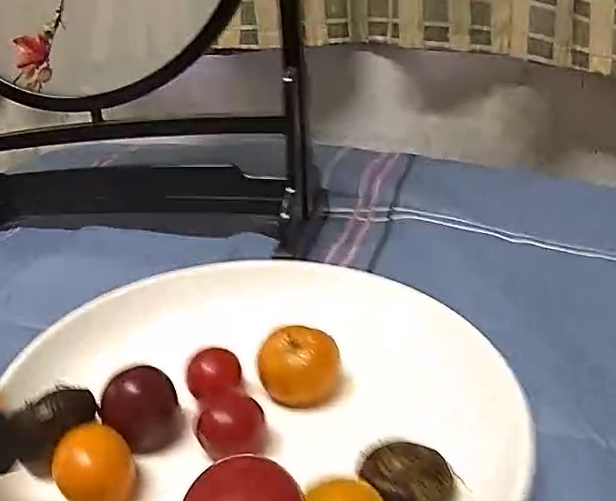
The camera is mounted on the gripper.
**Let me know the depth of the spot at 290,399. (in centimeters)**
27.5 cm

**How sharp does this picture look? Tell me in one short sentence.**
The picture is somewhat soft and blurry.

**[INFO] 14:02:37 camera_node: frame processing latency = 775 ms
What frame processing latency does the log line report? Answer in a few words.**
775 ms

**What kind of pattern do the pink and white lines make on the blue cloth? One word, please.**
Stripes

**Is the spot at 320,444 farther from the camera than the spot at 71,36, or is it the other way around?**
the spot at 71,36

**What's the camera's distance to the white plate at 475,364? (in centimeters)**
28.0 cm

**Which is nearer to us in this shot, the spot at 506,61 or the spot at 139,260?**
the spot at 139,260

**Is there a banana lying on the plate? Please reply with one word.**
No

